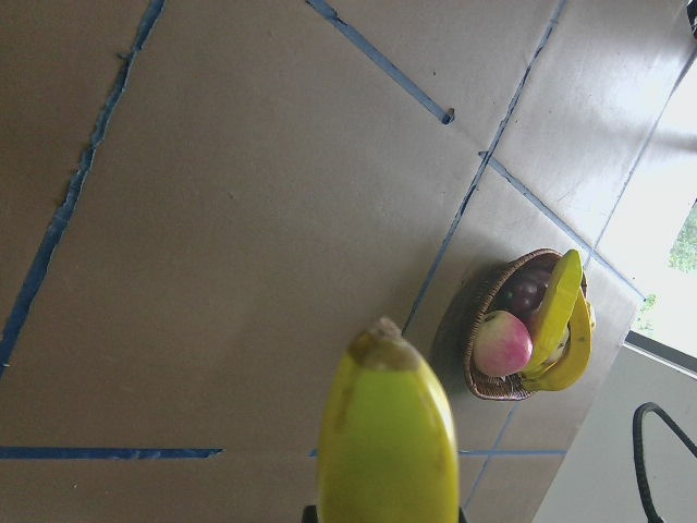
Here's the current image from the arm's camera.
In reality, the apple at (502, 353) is 7.1 cm wide.
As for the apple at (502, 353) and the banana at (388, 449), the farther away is the apple.
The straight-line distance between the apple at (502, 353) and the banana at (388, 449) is 53.3 cm.
